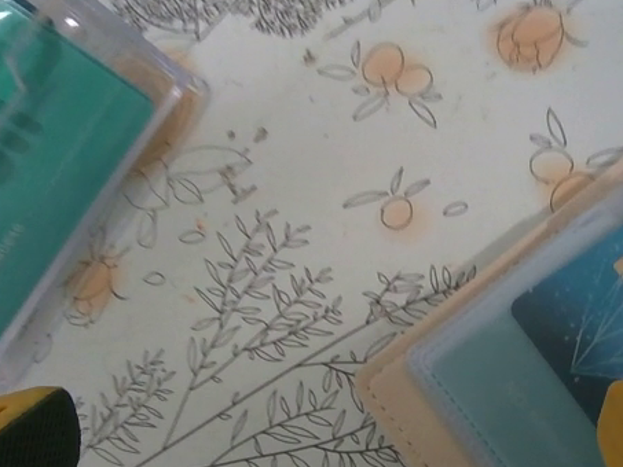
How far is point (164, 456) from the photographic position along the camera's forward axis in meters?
0.143

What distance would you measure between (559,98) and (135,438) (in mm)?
141

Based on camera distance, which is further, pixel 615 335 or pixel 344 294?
pixel 344 294

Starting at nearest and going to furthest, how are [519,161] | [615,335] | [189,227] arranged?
1. [615,335]
2. [519,161]
3. [189,227]

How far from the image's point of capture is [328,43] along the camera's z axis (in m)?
0.154

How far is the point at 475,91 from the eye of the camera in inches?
5.47

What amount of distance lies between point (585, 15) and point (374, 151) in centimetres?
6.5

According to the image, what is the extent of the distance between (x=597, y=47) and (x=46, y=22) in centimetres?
14.1

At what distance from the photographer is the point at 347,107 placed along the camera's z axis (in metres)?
0.148

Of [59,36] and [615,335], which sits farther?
[59,36]

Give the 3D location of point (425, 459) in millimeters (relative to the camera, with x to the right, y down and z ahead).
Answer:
(26, 51, 124)

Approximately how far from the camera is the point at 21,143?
0.140m

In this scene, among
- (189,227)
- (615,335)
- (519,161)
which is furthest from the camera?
(189,227)

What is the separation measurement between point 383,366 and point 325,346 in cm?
1.5

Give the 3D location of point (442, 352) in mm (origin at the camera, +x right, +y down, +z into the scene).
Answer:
(30, 27, 125)

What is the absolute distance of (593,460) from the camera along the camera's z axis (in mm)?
109

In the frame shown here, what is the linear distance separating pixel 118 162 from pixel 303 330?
7.0cm

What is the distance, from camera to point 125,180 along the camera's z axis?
16.2 cm

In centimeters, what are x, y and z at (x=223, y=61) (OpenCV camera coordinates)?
(-2.7, -5.2, 16.2)

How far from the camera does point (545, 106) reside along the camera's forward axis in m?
0.133

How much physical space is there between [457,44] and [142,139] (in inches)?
3.59

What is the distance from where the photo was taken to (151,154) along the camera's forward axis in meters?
0.162

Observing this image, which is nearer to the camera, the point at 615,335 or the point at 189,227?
the point at 615,335
